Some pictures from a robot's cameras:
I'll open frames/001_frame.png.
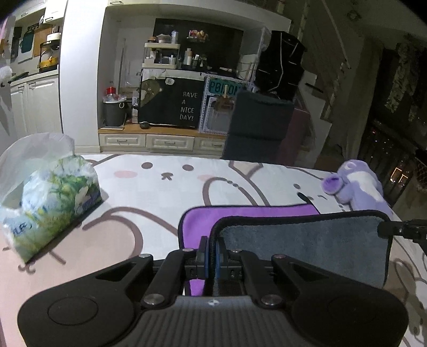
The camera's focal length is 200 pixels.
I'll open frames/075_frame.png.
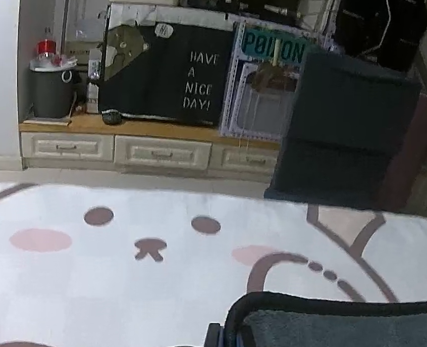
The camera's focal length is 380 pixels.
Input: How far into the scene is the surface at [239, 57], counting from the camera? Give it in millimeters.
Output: Roughly 1733 mm
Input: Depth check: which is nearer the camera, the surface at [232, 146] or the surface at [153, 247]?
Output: The surface at [153, 247]
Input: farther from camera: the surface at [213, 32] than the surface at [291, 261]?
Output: Yes
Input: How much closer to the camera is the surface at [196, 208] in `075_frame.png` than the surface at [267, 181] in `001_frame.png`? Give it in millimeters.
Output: 119 mm
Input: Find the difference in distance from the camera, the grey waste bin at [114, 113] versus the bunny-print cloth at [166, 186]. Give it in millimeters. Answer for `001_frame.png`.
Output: Roughly 1308 mm
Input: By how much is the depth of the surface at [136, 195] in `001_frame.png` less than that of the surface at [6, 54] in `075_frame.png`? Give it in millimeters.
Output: 1224 mm
